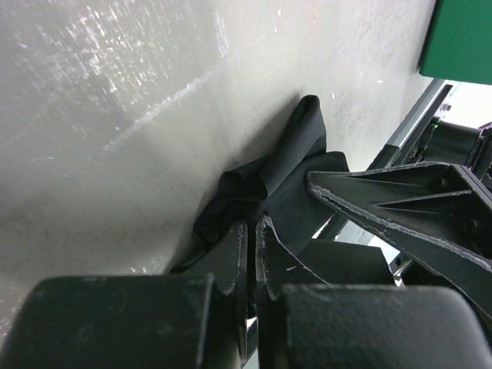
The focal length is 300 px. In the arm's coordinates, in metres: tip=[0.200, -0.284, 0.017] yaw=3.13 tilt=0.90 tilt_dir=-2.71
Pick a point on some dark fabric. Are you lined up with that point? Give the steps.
Dark fabric: pixel (267, 186)
Spot straight below the gripper: (236, 215)
Offset right in the picture ≈ 0.000 m
Offset up in the picture ≈ 0.025 m
Picture right, in the arm's axes = (cos(yaw), sin(yaw)) = (cos(3.13), sin(3.13)) = (-1.000, 0.012)
Picture up, in the arm's axes = (-sin(yaw), cos(yaw)) = (-0.012, -1.000)
Move = offset right × picture right + offset up × picture up = 0.000 × (-1.000, 0.012) + 0.025 × (-0.012, -1.000) = (0.000, -0.025) m
New position = tip + move = (0.200, -0.284) + (0.000, -0.025) = (0.200, -0.309) m
Distance to move = √(0.000² + (-0.025)²) = 0.025 m
Lined up (within 0.02 m)? 0.025 ≥ 0.02, so no
